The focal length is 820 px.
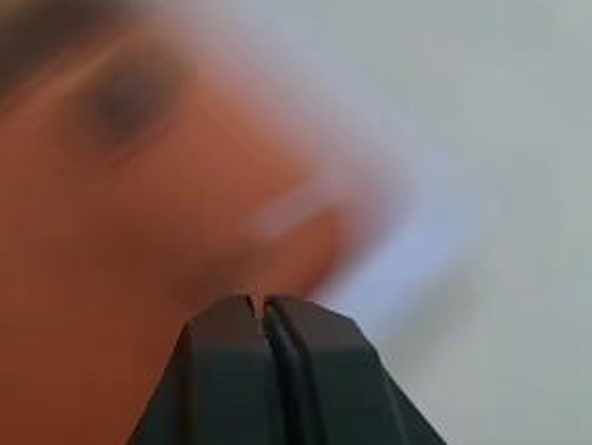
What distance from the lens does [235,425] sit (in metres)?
0.07

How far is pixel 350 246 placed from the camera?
0.585 ft

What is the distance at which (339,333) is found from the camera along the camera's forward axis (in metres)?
0.08

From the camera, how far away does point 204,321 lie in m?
0.09

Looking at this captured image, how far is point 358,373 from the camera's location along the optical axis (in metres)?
0.07

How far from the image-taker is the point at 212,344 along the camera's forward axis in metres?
0.08

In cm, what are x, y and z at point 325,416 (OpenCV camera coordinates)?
(0.2, 1.6, 6.8)

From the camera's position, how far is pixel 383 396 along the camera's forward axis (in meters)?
0.07

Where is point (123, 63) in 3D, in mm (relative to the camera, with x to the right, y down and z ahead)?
(-38, -35, 181)

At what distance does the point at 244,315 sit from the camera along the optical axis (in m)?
0.09

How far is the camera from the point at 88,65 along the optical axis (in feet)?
0.58

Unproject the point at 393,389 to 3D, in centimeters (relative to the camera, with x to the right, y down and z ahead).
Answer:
(0.9, 1.5, 7.6)
